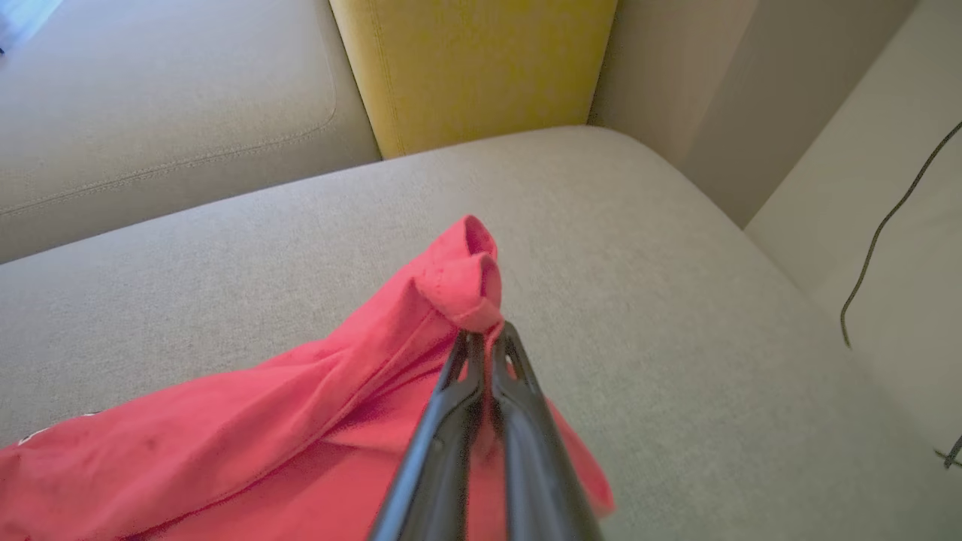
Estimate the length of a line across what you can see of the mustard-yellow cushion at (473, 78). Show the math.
Real size ≈ 29.6 cm
Endpoints: (355, 78), (597, 78)
Size in the image = 597 − 355 = 242 px
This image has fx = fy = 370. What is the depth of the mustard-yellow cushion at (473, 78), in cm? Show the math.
Depth = focal length × real size / size in the image = 370 × 29.6 / 242 = 45.3 cm
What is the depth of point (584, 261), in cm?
26.8
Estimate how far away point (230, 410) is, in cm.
17.2
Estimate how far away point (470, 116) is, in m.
0.457
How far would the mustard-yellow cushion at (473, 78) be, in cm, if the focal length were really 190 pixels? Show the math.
Depth = focal length × real size / size in the image = 190 × 29.6 / 242 = 23.2 cm
